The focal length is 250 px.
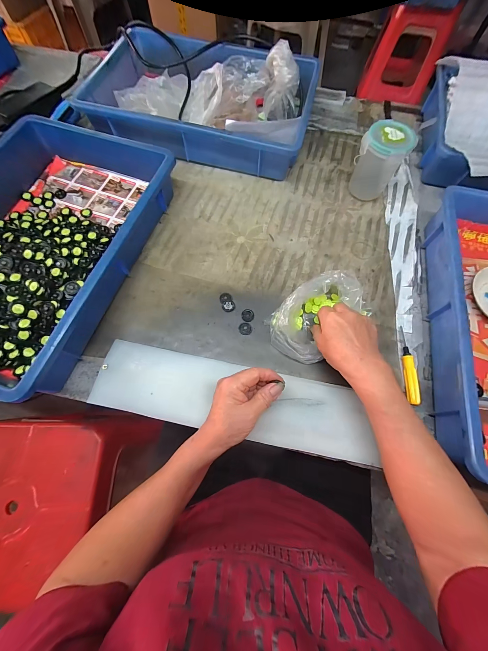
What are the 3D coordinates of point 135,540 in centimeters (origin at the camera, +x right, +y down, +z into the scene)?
(-10.9, 21.6, 24.8)

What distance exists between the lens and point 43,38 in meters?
1.270

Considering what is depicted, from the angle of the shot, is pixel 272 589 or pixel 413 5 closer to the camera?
pixel 272 589

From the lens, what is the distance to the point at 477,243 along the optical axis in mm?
452

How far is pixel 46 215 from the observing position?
0.434 m

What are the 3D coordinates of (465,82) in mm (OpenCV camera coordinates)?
(377, -413, 420)

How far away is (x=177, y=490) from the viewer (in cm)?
26.5

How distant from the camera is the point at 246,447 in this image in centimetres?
41.9

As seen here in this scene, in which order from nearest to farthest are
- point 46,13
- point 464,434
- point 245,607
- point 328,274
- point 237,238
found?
point 245,607 → point 464,434 → point 328,274 → point 237,238 → point 46,13

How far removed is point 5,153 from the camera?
1.365 ft

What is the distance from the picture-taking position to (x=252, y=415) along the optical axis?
27.8 cm

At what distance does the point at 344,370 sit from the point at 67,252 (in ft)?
1.445

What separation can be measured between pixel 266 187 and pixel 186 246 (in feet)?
0.675

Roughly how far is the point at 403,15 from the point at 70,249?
1.707m

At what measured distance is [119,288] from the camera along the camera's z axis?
0.398 meters

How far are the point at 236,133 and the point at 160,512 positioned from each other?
56.3cm

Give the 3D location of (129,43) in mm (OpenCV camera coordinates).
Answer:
(-236, -582, 509)

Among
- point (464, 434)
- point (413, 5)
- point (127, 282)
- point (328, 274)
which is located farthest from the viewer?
point (413, 5)

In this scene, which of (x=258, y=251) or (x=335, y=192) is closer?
(x=258, y=251)

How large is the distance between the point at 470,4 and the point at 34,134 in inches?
98.27

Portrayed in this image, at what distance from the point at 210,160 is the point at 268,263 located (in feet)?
0.828

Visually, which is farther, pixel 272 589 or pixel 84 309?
pixel 84 309

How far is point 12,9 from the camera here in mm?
1140
